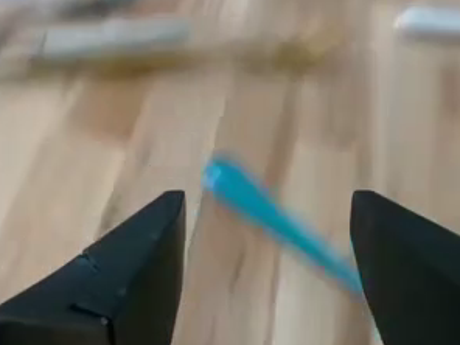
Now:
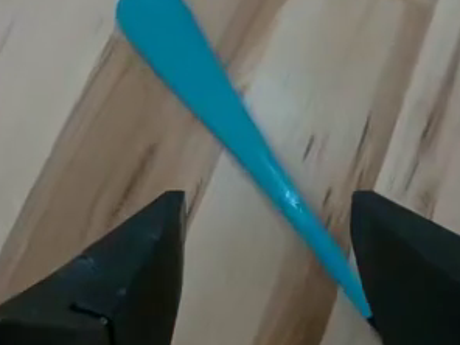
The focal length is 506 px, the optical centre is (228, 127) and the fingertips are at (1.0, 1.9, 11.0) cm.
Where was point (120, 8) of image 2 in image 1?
[203, 178]
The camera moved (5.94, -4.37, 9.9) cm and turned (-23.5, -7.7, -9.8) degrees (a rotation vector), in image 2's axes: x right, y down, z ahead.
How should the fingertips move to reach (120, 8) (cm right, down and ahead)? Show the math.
Same point in image 1: (203, 178)
Lens distortion: small
Corrected for the turn = (203, 178) rotated by (23.5, 7.7, 9.8) degrees = (282, -34)
Disparity in x = 282 - 120 = 162 px
Pixels from centre = 282 - 228 = 54 px
Depth = (focal length * move right - pixels from centre * move ahead) / disparity = (506 * 5.94 - 54 * 9.9) / 162 = (3005.64 - 534.6) / 162 = 2471.04 / 162 = 15.3 cm
Right of the camera = (x - centre x) * depth / focal length = (120 - 228) * 15.3 / 506 = -3.3 cm
Down from the camera = (y - centre y) * depth / focal length = (8 - 127) * 15.3 / 506 = -3.6 cm
From the fingertips = (right, down, depth) - fingertips = (-3.3, -3.6, 15.3) - (1.0, 1.9, 11.0) = (-4.3, -5.5, 4.3) cm
Between the fingers? no
